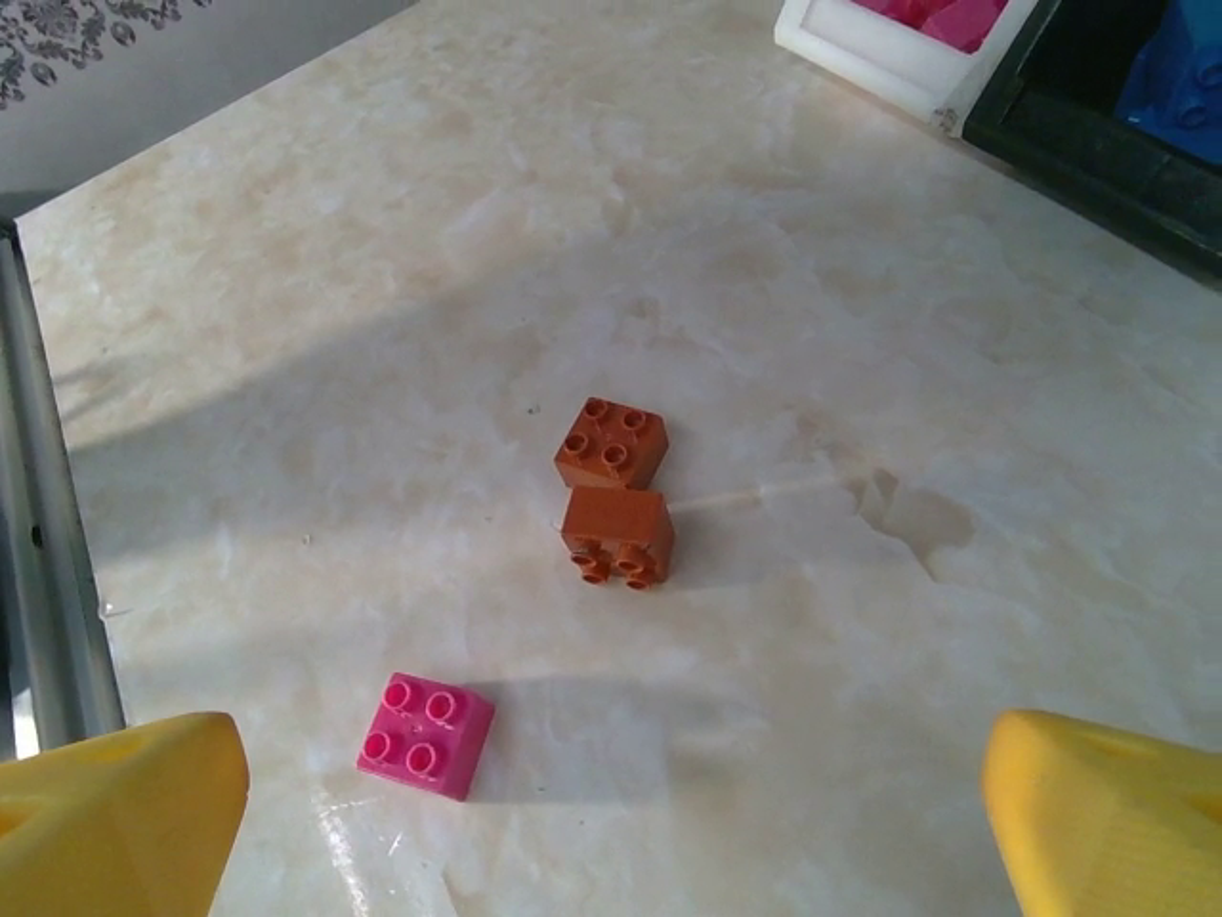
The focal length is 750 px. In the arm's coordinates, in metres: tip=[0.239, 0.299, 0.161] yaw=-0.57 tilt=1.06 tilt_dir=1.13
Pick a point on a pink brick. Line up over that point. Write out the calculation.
Pink brick: at (426, 730)
Spot straight below the gripper: (725, 876)
Gap right in the picture: about -0.088 m
Gap up in the picture: about 0.041 m
Picture right, in the arm's axes = (cos(yaw), sin(yaw)) = (cos(-0.57), sin(-0.57)) = (0.842, -0.540)
Picture up, in the arm's axes = (-sin(yaw), cos(yaw)) = (0.540, 0.842)
Move = gap right * picture right + gap up * picture up = -0.088 * (0.842, -0.540) + 0.041 * (0.540, 0.842) = (-0.052, 0.082) m
New position = tip + move = (0.239, 0.299) + (-0.052, 0.082) = (0.187, 0.381) m
Distance to move = sqrt((-0.052)^2 + 0.082^2) = 0.097 m
Lined up to begin with (within 0.02 m)? 0.097 >= 0.02, so no
